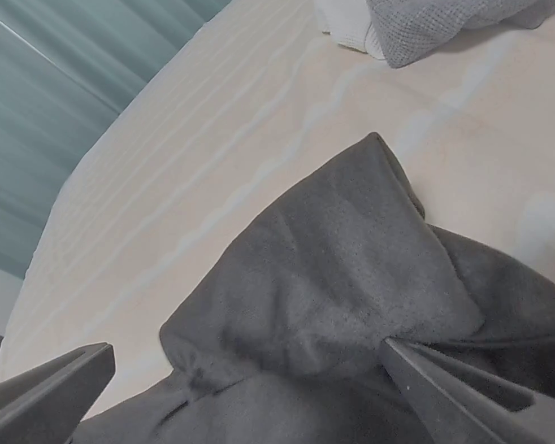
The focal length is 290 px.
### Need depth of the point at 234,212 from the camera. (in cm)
20.8

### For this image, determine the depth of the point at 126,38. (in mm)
1019

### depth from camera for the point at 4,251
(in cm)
158.9

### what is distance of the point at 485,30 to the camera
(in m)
0.141

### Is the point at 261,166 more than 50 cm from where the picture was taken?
no

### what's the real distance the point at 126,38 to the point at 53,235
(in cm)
92.4

